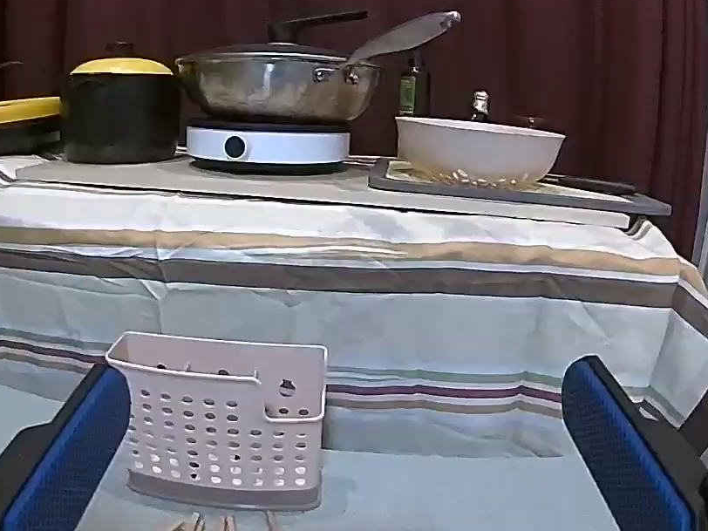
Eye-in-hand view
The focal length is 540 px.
Input: Turned upside down by a half turn, would the image show the bowl at [461, 153] in its left half?
Output: yes
Input: Which of the image's two halves, right or left, should you print if you want the pale pink perforated utensil basket at [224, 420] in the print?
Output: left
